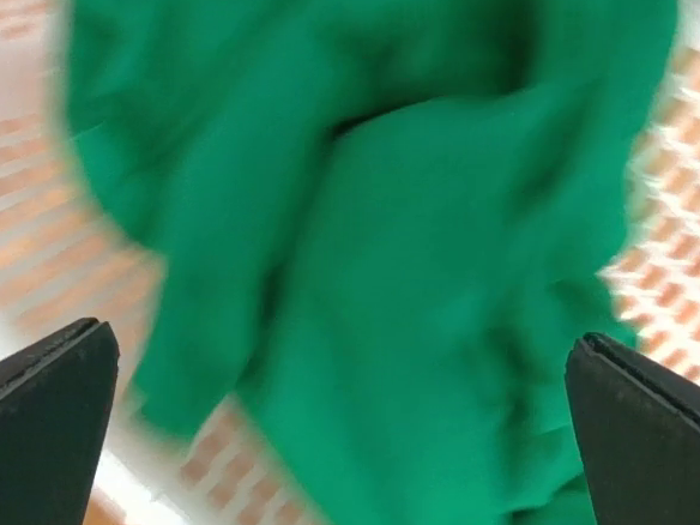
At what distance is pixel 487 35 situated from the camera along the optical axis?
8.91 inches

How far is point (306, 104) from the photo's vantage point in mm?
223

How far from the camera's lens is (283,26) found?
0.725 ft

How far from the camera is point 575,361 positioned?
14.6 cm

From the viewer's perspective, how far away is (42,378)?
0.115 meters

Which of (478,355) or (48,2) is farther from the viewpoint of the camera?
(48,2)

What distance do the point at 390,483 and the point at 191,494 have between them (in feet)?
0.182

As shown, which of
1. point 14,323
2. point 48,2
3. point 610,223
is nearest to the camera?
point 14,323

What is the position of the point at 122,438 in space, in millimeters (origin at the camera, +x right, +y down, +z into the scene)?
(-60, 46, 202)

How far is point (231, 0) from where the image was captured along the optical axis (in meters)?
0.221

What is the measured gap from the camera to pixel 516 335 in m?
0.223

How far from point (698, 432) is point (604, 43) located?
0.144 metres

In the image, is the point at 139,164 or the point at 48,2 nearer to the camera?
the point at 139,164

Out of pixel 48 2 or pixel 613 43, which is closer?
pixel 613 43

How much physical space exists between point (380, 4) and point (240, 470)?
13.9 centimetres

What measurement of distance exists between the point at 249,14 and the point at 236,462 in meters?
0.129

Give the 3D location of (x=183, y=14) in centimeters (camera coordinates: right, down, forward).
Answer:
(-4.8, -7.1, 22.2)

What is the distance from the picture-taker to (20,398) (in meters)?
0.107

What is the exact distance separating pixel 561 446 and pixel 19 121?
0.671 ft

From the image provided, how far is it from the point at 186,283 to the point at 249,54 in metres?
0.068

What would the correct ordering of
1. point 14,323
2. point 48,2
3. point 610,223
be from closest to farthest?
point 14,323
point 610,223
point 48,2

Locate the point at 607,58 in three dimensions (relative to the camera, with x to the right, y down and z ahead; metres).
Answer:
(0.070, -0.056, 0.212)

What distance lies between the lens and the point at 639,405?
113 millimetres
